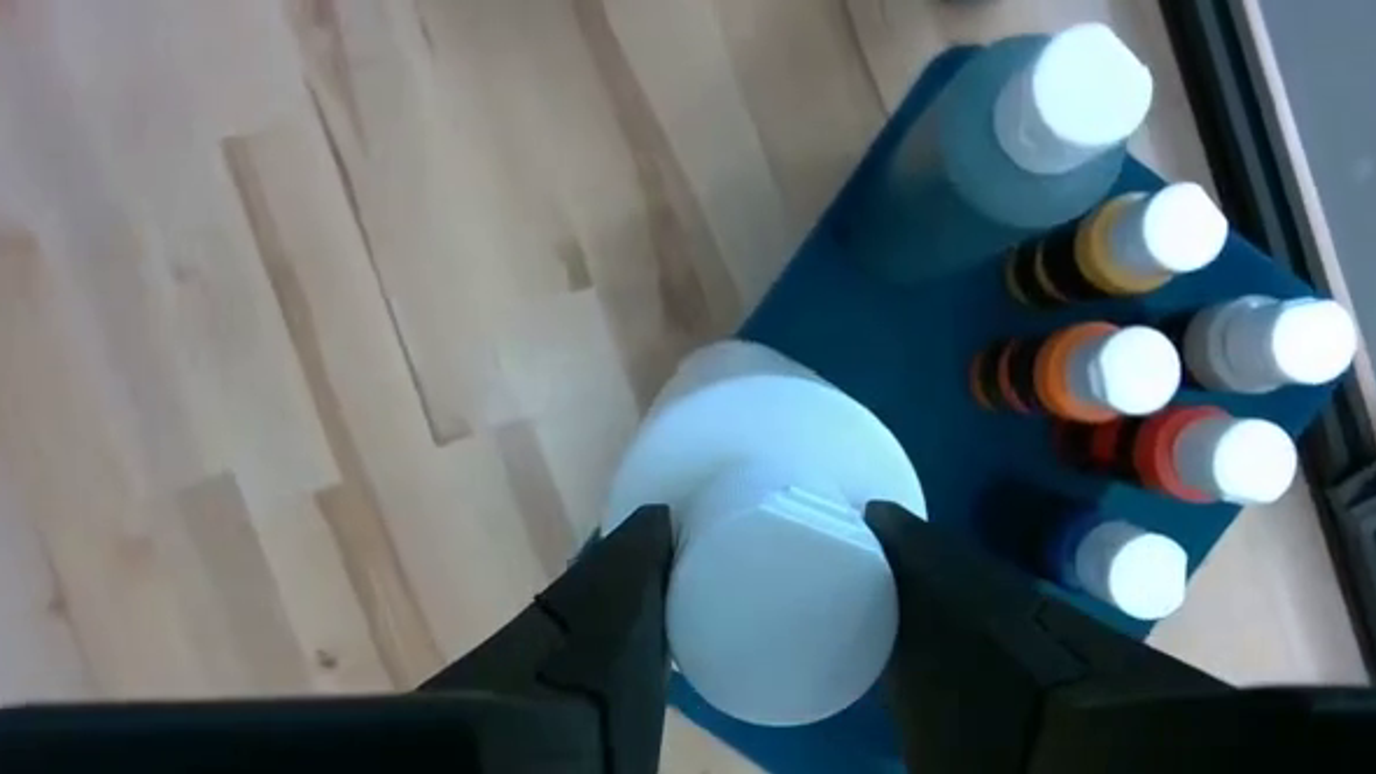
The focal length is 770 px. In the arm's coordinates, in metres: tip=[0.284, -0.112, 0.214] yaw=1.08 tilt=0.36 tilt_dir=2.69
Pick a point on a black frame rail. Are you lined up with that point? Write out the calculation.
Black frame rail: at (1241, 141)
Going straight down, the gripper lands at: (786, 547)
Offset right in the image: about 0.206 m
Offset up in the image: about 0.136 m
Image right, in the arm's axes = (cos(yaw), sin(yaw)) = (cos(1.08), sin(1.08)) = (0.471, 0.882)
Image up, in the arm's axes = (-sin(yaw), cos(yaw)) = (-0.882, 0.471)
Move = offset right * image right + offset up * image up = 0.206 * (0.471, 0.882) + 0.136 * (-0.882, 0.471) = (-0.023, 0.246) m
Goal = tip + move = (0.284, -0.112) + (-0.023, 0.246) = (0.261, 0.134) m
Length of the move = sqrt((-0.023)^2 + 0.246^2) = 0.247 m
Lined up (within 0.02 m)? 0.247 >= 0.02, so no
